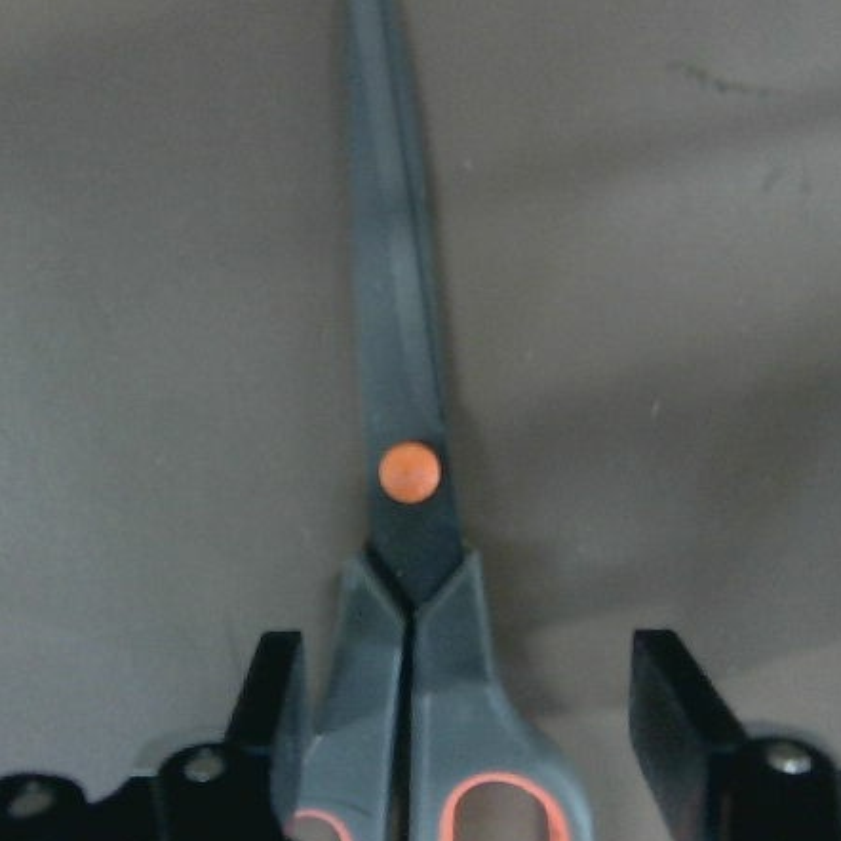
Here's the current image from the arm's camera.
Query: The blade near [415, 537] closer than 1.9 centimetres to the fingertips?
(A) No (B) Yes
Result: (A)
